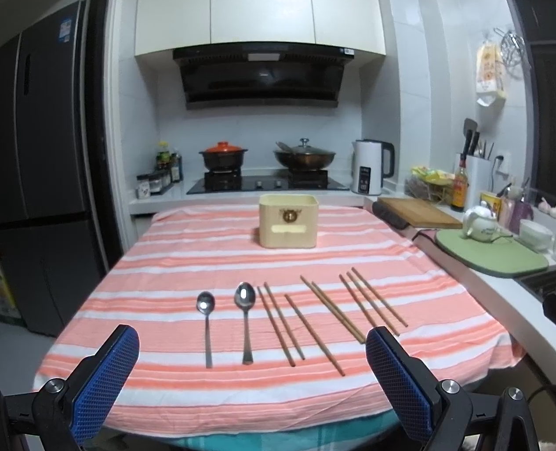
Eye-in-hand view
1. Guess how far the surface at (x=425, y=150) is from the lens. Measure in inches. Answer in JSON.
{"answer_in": 47.6}
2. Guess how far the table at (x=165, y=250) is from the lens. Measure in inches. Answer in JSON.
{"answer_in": 28.6}
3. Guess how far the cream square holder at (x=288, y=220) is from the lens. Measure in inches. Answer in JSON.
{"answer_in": 28.8}
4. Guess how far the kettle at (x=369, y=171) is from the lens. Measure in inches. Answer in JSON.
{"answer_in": 44.5}
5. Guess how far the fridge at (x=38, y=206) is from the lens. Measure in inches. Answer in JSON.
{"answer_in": 36.9}
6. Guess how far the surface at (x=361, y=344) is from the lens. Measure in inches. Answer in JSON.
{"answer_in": 15.5}
